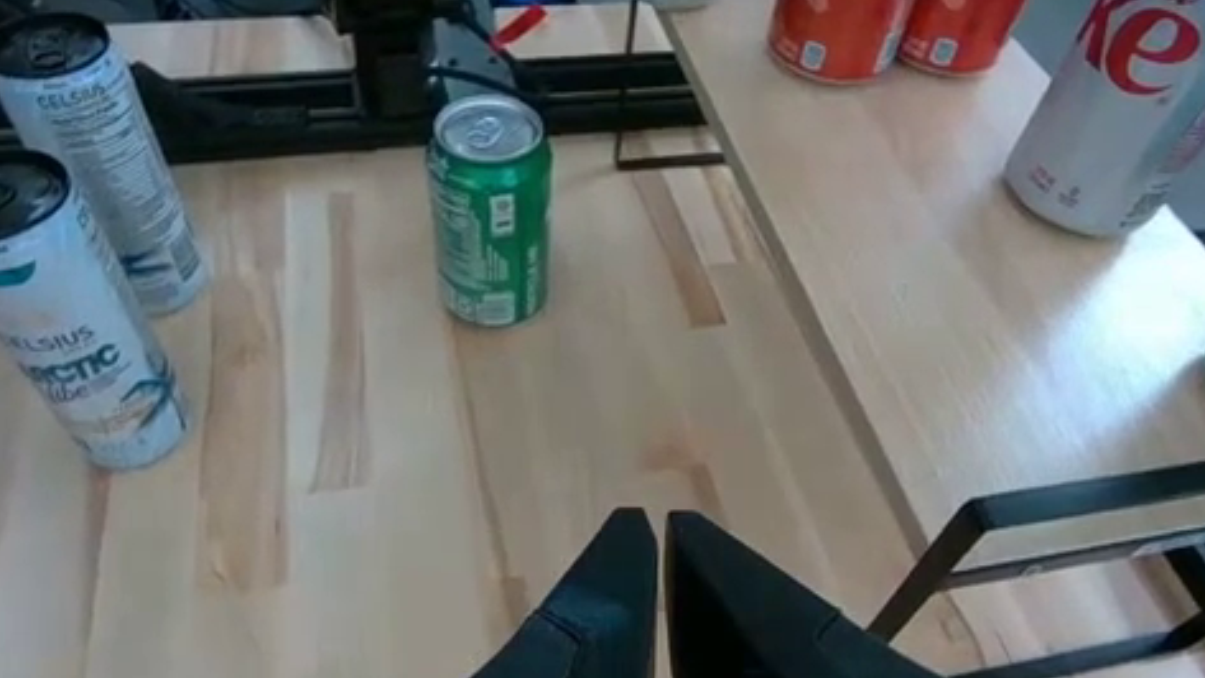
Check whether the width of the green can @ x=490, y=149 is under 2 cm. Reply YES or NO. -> NO.
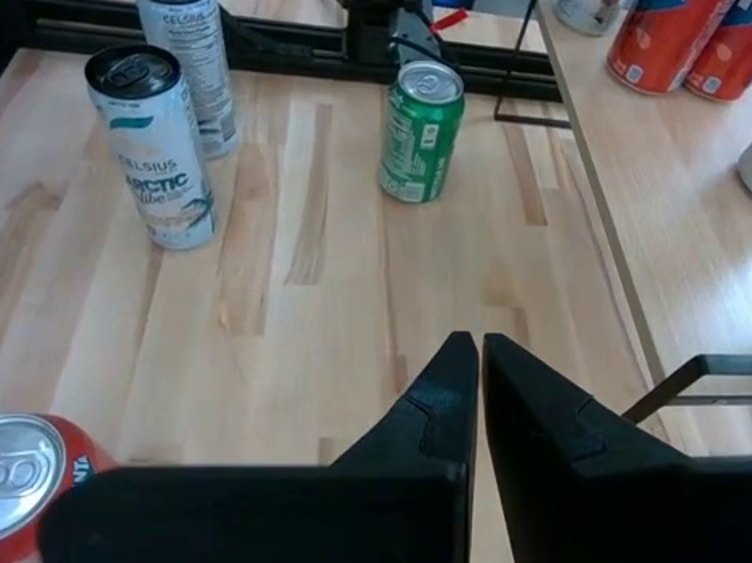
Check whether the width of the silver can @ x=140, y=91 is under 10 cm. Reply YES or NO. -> YES.
